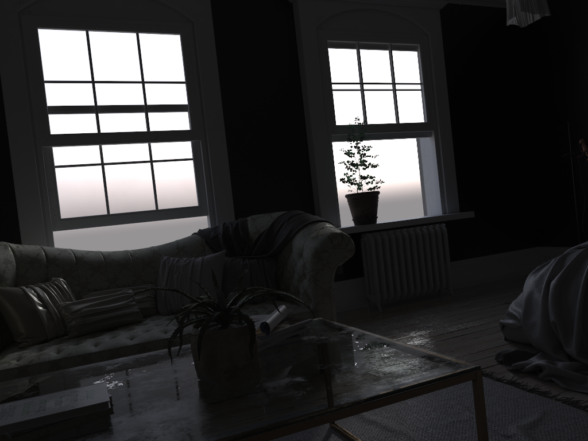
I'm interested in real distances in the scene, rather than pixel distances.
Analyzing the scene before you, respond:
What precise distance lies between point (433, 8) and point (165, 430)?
19.4ft

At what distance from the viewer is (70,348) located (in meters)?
3.04

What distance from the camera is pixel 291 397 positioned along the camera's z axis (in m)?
1.48

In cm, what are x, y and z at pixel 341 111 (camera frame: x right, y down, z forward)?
(51, -129, 549)

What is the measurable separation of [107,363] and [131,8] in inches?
144

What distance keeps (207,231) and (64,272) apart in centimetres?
116

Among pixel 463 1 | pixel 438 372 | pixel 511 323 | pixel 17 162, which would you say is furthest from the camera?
pixel 463 1

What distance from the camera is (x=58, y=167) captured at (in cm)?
441

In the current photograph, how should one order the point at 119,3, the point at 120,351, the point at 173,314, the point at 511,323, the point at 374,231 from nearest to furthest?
1. the point at 120,351
2. the point at 511,323
3. the point at 173,314
4. the point at 119,3
5. the point at 374,231

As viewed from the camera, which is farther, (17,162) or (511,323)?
(17,162)

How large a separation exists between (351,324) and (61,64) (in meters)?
3.49

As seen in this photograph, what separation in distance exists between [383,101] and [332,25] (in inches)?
39.1

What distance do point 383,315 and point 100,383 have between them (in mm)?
3778

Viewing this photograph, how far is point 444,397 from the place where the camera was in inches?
110

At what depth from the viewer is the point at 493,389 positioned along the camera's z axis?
9.34 feet

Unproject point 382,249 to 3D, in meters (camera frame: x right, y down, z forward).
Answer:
(0.95, 0.20, 5.43)

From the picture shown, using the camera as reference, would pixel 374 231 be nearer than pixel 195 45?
No

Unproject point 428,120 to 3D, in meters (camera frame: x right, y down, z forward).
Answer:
(1.56, -1.28, 5.93)

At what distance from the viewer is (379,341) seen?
1.98 meters

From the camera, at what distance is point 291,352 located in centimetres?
197

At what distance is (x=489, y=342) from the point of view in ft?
12.4

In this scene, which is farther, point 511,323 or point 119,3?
point 119,3

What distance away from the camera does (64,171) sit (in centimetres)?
443
